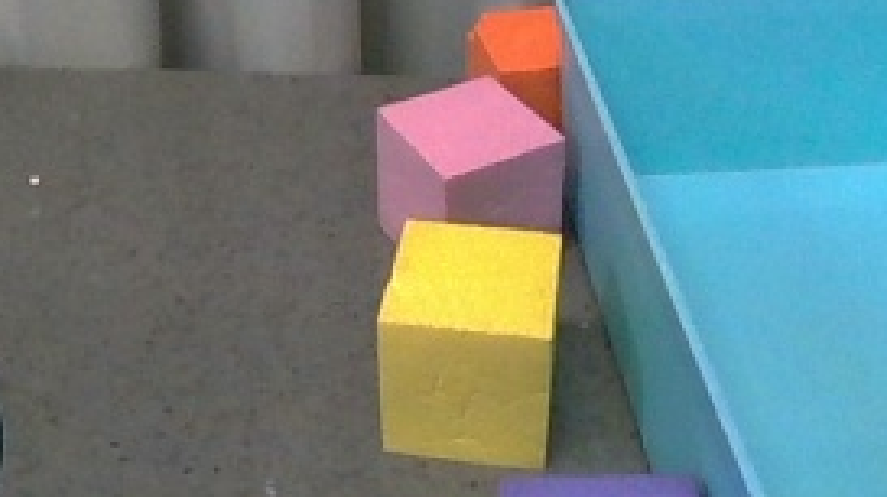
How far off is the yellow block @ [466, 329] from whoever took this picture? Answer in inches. 16.9 in
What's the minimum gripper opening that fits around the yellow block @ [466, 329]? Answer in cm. 5.9 cm
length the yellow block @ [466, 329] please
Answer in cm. 8.3 cm
